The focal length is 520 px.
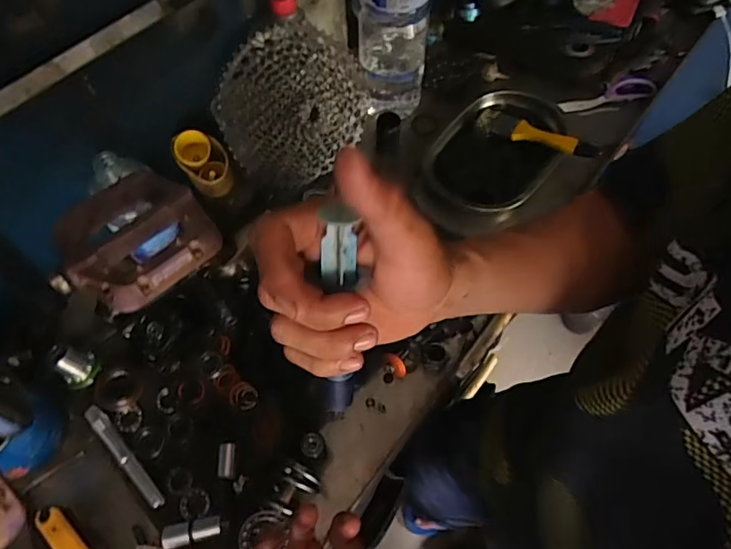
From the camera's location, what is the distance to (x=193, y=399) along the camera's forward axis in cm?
56.9

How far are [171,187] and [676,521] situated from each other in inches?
15.61

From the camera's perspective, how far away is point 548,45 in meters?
0.767

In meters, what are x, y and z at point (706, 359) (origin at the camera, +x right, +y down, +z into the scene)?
(0.158, 0.039, 0.247)

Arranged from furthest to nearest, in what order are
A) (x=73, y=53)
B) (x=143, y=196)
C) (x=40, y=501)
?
(x=40, y=501) > (x=73, y=53) > (x=143, y=196)

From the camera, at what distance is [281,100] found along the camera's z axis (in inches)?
24.64

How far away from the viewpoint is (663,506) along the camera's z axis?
11.95 inches

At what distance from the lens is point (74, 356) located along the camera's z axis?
22.10 inches

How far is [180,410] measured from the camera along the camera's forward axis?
563mm

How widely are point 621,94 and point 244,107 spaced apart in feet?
1.752

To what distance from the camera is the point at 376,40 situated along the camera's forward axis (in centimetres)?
75.3

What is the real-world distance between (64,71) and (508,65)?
599 mm

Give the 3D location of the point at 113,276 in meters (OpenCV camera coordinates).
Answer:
(-0.164, 0.001, 0.335)

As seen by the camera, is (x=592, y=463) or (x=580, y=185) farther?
(x=580, y=185)

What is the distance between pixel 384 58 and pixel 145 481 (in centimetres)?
61.4

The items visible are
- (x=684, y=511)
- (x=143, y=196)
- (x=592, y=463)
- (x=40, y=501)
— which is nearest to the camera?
(x=684, y=511)

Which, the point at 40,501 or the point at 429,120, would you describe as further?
the point at 429,120

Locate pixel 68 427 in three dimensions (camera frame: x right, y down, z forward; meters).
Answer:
(-0.322, 0.166, 0.561)

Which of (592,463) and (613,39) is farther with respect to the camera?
(613,39)

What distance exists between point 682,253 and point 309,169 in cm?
49.6

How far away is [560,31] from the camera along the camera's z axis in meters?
0.765

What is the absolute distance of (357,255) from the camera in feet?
0.899

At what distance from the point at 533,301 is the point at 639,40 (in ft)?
2.047
